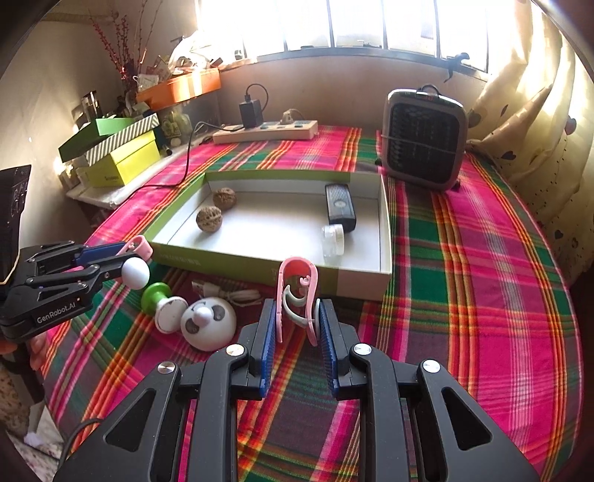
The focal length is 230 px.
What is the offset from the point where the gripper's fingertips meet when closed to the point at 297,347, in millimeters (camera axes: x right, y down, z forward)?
(1, 34, 24)

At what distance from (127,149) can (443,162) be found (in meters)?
0.641

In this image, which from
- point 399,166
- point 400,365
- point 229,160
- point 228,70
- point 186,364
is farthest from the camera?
point 228,70

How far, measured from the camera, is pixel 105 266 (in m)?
0.136

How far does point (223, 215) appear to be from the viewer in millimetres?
273

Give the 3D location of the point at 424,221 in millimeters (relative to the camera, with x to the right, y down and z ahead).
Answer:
(150, -32, 232)

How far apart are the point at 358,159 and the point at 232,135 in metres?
0.313

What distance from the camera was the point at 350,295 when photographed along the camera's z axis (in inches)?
6.67

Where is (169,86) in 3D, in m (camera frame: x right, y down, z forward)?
(-0.338, -0.439, 0.431)

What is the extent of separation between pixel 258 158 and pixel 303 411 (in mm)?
390

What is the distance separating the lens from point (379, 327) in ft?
0.512

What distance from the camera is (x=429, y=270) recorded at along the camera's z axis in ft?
0.605

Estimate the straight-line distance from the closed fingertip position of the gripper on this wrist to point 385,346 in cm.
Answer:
7.4

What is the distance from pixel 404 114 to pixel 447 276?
7.96 inches

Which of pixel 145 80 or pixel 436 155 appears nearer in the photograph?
pixel 436 155

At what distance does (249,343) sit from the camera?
8.3cm

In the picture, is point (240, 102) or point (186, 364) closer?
point (186, 364)

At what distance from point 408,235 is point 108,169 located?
0.658 meters

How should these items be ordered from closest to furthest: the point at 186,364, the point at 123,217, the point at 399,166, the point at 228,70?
the point at 186,364 → the point at 399,166 → the point at 123,217 → the point at 228,70

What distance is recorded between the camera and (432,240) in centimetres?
21.1

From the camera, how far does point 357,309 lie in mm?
169

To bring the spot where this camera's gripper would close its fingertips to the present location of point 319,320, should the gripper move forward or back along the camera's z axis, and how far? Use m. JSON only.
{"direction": "back", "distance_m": 0.021}

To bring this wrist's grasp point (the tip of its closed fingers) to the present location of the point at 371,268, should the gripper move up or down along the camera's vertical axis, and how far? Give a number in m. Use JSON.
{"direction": "up", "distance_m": 0.020}

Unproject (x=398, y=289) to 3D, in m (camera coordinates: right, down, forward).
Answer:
(0.087, 0.034, 0.176)

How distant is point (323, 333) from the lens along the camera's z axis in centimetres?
9.6

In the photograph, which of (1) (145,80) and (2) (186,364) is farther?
(1) (145,80)

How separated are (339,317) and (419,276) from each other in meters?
0.084
